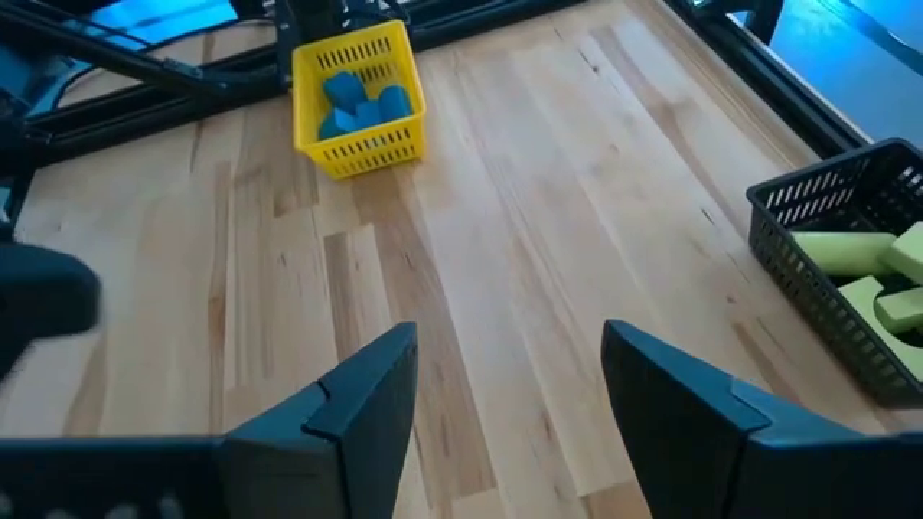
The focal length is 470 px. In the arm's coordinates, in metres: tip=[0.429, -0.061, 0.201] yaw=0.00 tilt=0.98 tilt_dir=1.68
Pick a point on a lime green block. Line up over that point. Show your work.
Lime green block: at (844, 253)
Where the gripper would land: (547, 492)
Offset right in the image ≈ 0.201 m
Offset up in the image ≈ 0.127 m
Image right, in the arm's axes = (cos(yaw), sin(yaw)) = (cos(0.00), sin(0.00)) = (1.000, 0.000)
Image up, in the arm's axes = (-sin(yaw), cos(yaw)) = (0.000, 1.000)
Move = offset right × image right + offset up × image up = 0.201 × (1.000, 0.000) + 0.127 × (0.000, 1.000) = (0.201, 0.127) m
Goal = tip + move = (0.429, -0.061) + (0.201, 0.127) = (0.630, 0.066) m
Distance to move = √(0.201² + 0.127²) = 0.238 m
Lined up already (within 0.02 m)? 0.238 ≥ 0.02, so no
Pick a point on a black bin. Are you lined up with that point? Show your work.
Black bin: at (854, 193)
Where the gripper would land: (547, 492)
Offset right in the image ≈ 0.236 m
Offset up in the image ≈ 0.183 m
Image right, in the arm's axes = (cos(yaw), sin(yaw)) = (cos(0.00), sin(0.00)) = (1.000, 0.000)
Image up, in the arm's axes = (-sin(yaw), cos(yaw)) = (0.000, 1.000)
Move = offset right × image right + offset up × image up = 0.236 × (1.000, 0.000) + 0.183 × (0.000, 1.000) = (0.236, 0.183) m
Goal = tip + move = (0.429, -0.061) + (0.236, 0.183) = (0.665, 0.122) m
Distance to move = √(0.236² + 0.183²) = 0.299 m
Lined up (within 0.02 m)? 0.299 ≥ 0.02, so no
